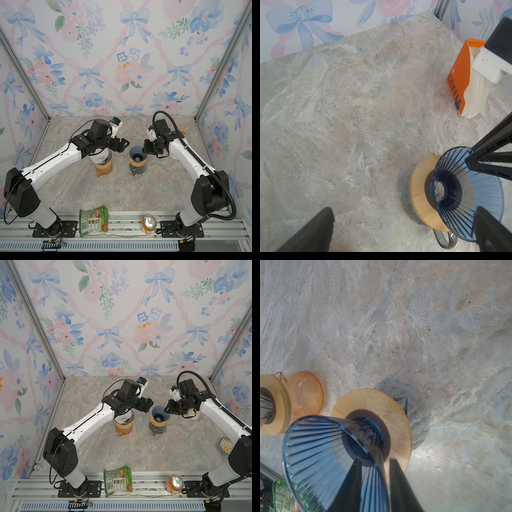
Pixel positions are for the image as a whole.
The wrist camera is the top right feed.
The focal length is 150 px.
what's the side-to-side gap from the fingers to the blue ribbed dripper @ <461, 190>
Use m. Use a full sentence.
Seen from the wrist camera, the blue ribbed dripper @ <461, 190> is offset from the fingertips by 0.084 meters right.

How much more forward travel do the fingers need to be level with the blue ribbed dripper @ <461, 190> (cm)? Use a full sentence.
The blue ribbed dripper @ <461, 190> lies ahead of the gripper tips, along the gripper axis, by 9.6 centimeters.

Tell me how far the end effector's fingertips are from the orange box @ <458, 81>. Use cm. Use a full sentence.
Distance from the claw tips to the orange box @ <458, 81> is estimated at 38.9 centimeters.

